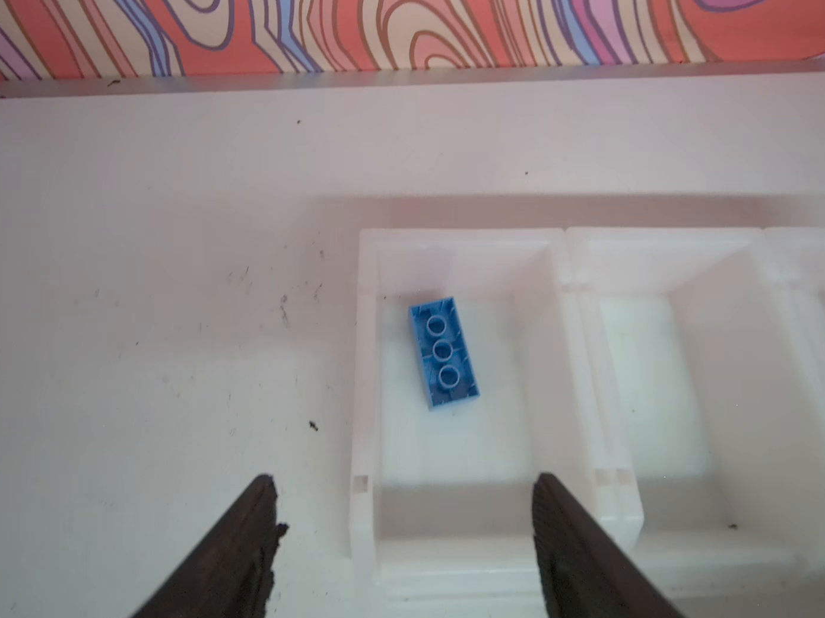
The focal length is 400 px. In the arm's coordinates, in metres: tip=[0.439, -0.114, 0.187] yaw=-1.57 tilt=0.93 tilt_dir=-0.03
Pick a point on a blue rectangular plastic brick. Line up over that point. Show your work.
Blue rectangular plastic brick: pixel (443, 352)
Where the gripper would land: (387, 493)
Error right in the image ≈ 0.036 m
Error up in the image ≈ 0.078 m
Image right, in the arm's axes = (cos(yaw), sin(yaw)) = (cos(-1.57), sin(-1.57)) = (0.001, -1.000)
Image up, in the arm's axes = (-sin(yaw), cos(yaw)) = (1.000, 0.001)
Move = error right * image right + error up * image up = 0.036 * (0.001, -1.000) + 0.078 * (1.000, 0.001) = (0.078, -0.036) m
Goal = tip + move = (0.439, -0.114) + (0.078, -0.036) = (0.517, -0.150) m
Length of the move = sqrt(0.078^2 + (-0.036)^2) = 0.086 m
Already lined up (within 0.02 m)? 0.086 >= 0.02, so no
